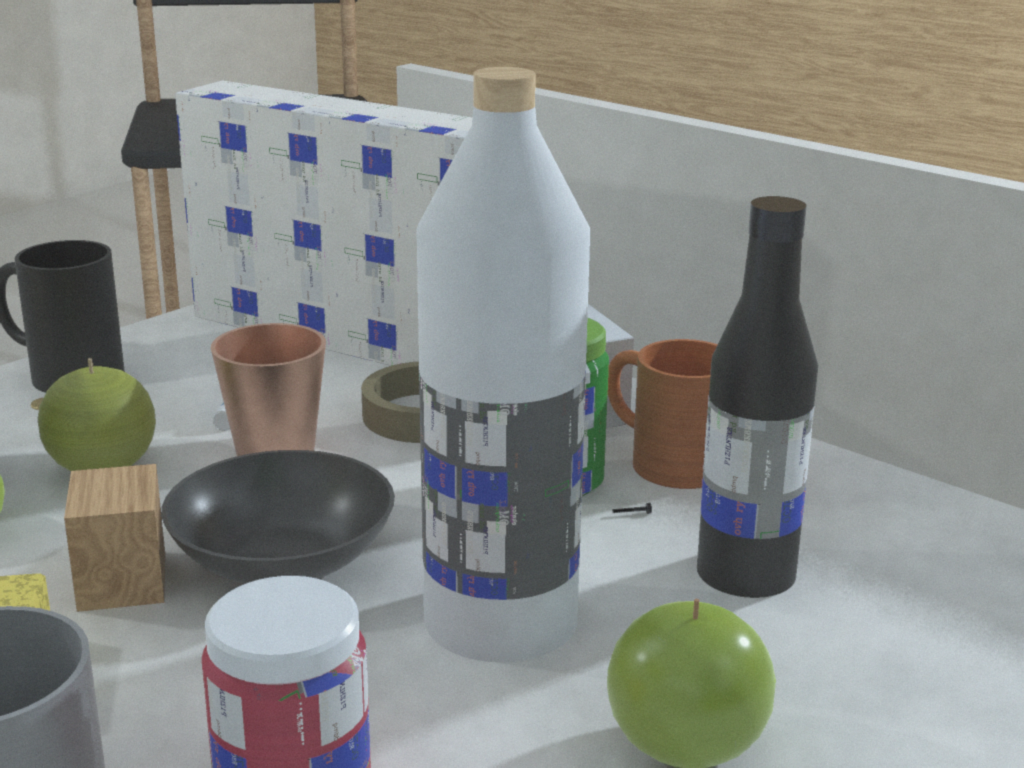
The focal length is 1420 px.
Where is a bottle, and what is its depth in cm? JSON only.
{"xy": [502, 385], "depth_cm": 70.6}
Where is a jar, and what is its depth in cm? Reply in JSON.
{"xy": [286, 677], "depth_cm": 59.7}
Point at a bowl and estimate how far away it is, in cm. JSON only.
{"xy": [278, 513], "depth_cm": 90.6}
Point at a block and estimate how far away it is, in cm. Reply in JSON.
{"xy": [115, 537], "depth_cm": 80.1}
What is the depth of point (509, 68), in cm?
69.7
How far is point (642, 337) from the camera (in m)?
1.289
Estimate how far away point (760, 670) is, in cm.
66.8
